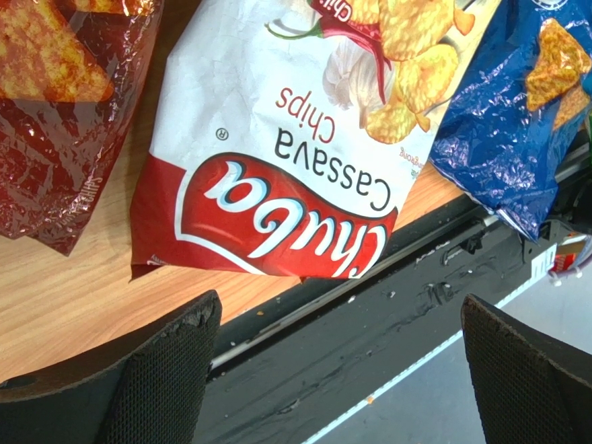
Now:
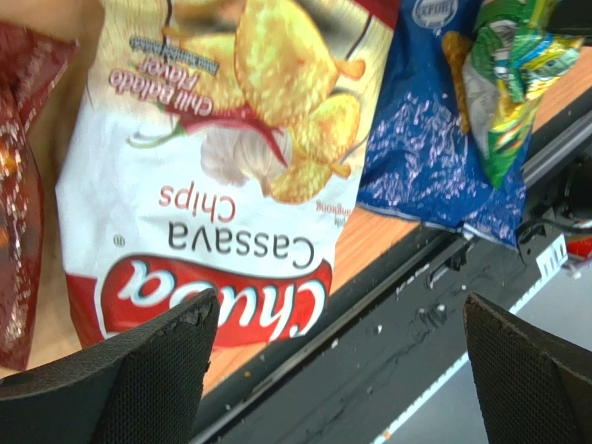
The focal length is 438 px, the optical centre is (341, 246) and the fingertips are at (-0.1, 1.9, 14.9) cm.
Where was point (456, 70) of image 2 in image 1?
[542, 55]
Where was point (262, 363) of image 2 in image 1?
[276, 306]
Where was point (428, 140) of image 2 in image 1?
[497, 113]
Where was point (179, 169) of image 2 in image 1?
[304, 72]
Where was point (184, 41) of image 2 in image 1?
out of view
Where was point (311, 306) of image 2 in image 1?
[372, 251]
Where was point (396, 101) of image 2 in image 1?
[488, 68]
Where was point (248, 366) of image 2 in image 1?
[263, 306]
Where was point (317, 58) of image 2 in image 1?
[443, 1]
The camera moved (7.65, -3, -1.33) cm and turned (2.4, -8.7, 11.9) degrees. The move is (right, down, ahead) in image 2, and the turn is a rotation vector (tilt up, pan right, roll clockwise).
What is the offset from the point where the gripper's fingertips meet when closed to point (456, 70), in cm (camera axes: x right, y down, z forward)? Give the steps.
Same point in image 1: (542, 55)
Lens distortion: small
With the camera's turn undone = (542, 55) rotated by (-2.4, 8.7, -11.9) degrees = (577, 16)
Parallax in x = 577 − 456 = 121 px
Pixels from centre = 577 − 341 = 236 px
Depth = (focal length × move right − pixels from centre × move ahead) / parallax = (438 × 7.65 − 236 × (-1.33)) / 121 = (3350.7 − (-313.88)) / 121 = 3664.58 / 121 = 30.3 cm
Right of the camera = (x − centre x) × depth / focal length = (456 − 341) × 30.3 / 438 = 8.0 cm
Down from the camera = (y − centre y) × depth / focal length = (70 − 246) × 30.3 / 438 = -12.2 cm
From the fingertips = (right, down, depth) − fingertips = (8.0, -12.2, 30.3) − (-0.1, 1.9, 14.9) = (8.1, -14.1, 15.4) cm
Between the fingers? no
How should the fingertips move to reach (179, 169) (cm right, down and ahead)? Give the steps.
Same point in image 1: (304, 72)
Lens distortion: small
With the camera's turn undone = (304, 72) rotated by (-2.4, 8.7, -11.9) degrees = (338, 98)
Parallax in x = 338 − 179 = 159 px
Pixels from centre = 338 − 341 = -3 px
Depth = (focal length × move right − pixels from centre × move ahead) / parallax = (438 × 7.65 − (-3) × (-1.33)) / 159 = (3350.7 − 3.99) / 159 = 3346.71 / 159 = 21.0 cm
Right of the camera = (x − centre x) × depth / focal length = (179 − 341) × 21.0 / 438 = -7.8 cm
Down from the camera = (y − centre y) × depth / focal length = (169 − 246) × 21.0 / 438 = -3.7 cm
From the fingertips = (right, down, depth) − fingertips = (-7.8, -3.7, 21.0) − (-0.1, 1.9, 14.9) = (-7.7, -5.6, 6.1) cm
Between the fingers? no
